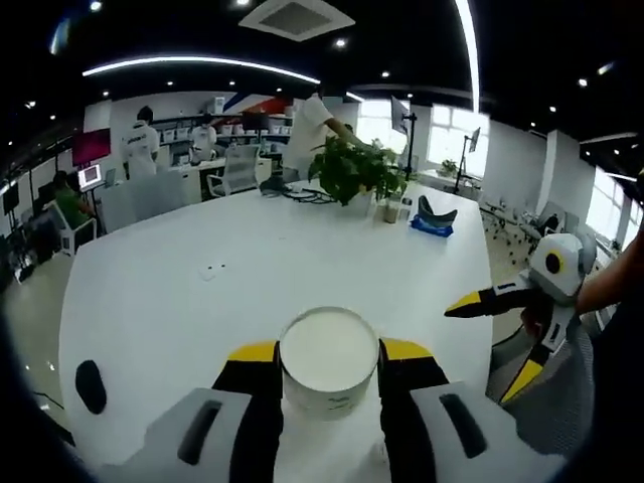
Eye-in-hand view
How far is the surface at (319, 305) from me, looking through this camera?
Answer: 391 mm
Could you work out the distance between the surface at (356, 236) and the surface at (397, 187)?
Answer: 266 mm
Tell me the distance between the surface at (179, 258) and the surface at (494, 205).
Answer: 5140 mm
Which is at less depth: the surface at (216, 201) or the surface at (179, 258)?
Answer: the surface at (179, 258)
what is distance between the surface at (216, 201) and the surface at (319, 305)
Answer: 824 mm
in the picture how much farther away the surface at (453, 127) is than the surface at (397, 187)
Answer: 3308 mm
